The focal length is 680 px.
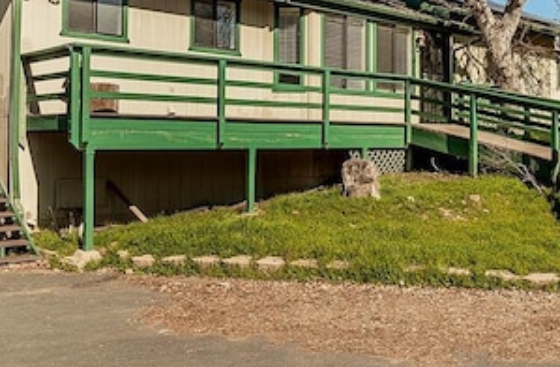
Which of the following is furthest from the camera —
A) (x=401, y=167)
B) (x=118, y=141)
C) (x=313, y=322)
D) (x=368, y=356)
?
(x=401, y=167)

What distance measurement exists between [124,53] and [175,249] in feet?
8.88

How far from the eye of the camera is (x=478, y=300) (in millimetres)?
6418

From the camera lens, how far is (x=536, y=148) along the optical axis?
11.2 meters

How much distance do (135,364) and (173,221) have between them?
16.9ft

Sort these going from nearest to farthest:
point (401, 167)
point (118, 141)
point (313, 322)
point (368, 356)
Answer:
point (368, 356)
point (313, 322)
point (118, 141)
point (401, 167)

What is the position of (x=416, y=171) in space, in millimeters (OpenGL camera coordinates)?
(2653, 235, -12903)

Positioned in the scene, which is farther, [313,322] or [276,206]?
[276,206]

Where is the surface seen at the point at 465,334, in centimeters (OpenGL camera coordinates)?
(148, -120, -535)

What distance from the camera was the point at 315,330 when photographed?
5.60 m

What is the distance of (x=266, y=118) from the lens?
1156 cm

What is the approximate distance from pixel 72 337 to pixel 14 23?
588 cm

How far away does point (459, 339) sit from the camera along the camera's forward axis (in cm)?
521

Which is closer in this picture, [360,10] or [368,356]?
[368,356]

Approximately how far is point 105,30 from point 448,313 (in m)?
7.28

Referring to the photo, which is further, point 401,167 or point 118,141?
point 401,167

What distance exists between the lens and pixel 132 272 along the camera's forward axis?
8271mm

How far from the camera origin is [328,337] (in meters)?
5.38

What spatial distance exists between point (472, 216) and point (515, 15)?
747 centimetres

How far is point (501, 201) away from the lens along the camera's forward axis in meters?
9.49

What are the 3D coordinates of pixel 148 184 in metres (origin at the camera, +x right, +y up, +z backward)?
(-2.13, 0.00, -11.57)

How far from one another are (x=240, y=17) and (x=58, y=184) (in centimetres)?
430

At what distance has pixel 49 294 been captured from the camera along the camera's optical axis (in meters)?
7.22
